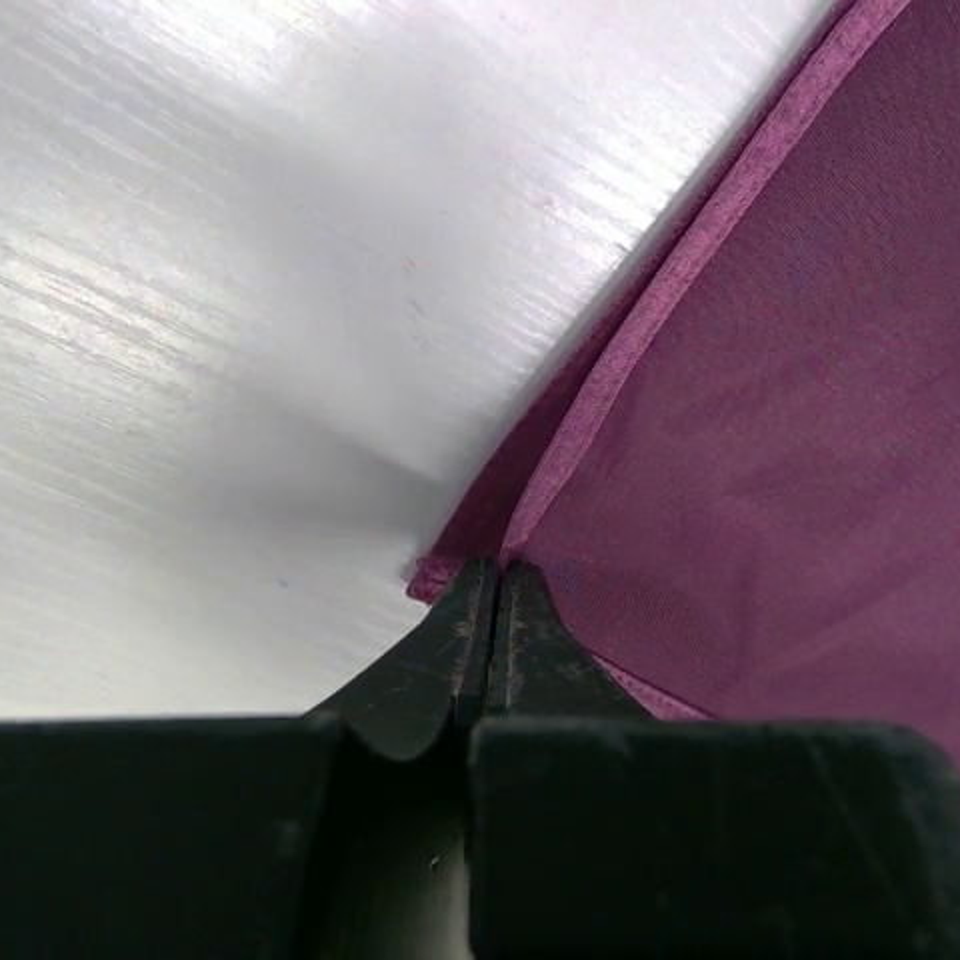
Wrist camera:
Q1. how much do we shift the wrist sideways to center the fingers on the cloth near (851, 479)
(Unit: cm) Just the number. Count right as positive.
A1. +7.6

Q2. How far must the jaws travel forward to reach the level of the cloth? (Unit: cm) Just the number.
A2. 2.8

